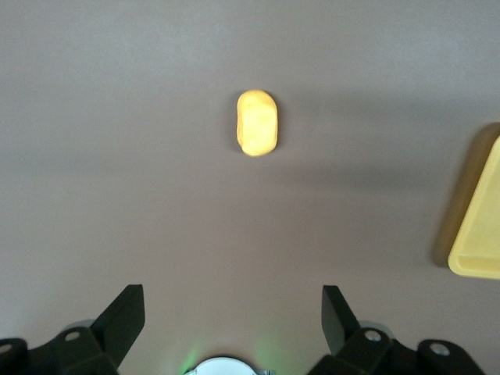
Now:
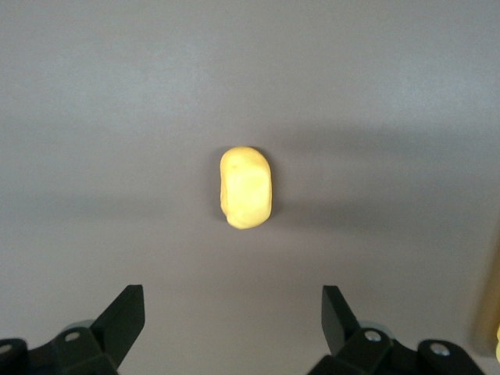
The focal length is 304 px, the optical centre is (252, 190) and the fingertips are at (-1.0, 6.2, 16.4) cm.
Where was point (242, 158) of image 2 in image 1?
[255, 99]
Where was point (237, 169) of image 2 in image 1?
[251, 107]
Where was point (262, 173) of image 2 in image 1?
[271, 111]
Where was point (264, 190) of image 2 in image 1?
[272, 124]
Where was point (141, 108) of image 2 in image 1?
[173, 57]
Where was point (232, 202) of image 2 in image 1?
[246, 134]
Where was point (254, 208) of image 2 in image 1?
[264, 139]
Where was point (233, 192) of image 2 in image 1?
[247, 126]
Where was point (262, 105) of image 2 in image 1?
[272, 56]
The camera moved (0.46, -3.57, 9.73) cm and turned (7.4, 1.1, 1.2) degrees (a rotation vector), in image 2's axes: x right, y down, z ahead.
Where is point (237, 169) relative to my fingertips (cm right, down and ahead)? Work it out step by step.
In image 1: (251, 107)
Lens distortion: small, but the shift is too small to rely on once the turn is undone
Depth by eye ≈ 31.7 cm
Right of the camera = (x − centre x) × depth / focal length = (237 − 252) × 31.7 / 304 = -1.6 cm
Down from the camera = (y − centre y) × depth / focal length = (169 − 190) × 31.7 / 304 = -2.2 cm
From the fingertips = (right, down, depth) − fingertips = (-1.6, -2.2, 31.7) − (-1.0, 6.2, 16.4) = (-0.6, -8.4, 15.3) cm
Between the fingers? no
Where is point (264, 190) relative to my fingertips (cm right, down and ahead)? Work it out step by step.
In image 1: (272, 124)
Lens distortion: small
With the camera's turn undone = (272, 124) rotated by (-7.4, -1.1, -1.2) degrees = (265, 164)
Parallax in y = 164 − 190 = -26 px
Pixels from centre = 164 − 190 = -26 px
Depth = (focal length × move down − pixels from centre × move ahead) / parallax = (304 × (-3.57) − (-26) × 9.73) / (-26) = (-1085.28 − (-252.98)) / (-26) = -832.3 / (-26) = 32.0 cm
Right of the camera = (x − centre x) × depth / focal length = (264 − 252) × 32.0 / 304 = 1.3 cm
Down from the camera = (y − centre y) × depth / focal length = (190 − 190) × 32.0 / 304 = 0.0 cm
From the fingertips = (right, down, depth) − fingertips = (1.3, 0.0, 32.0) − (-1.0, 6.2, 16.4) = (2.3, -6.2, 15.6) cm
Between the fingers? no
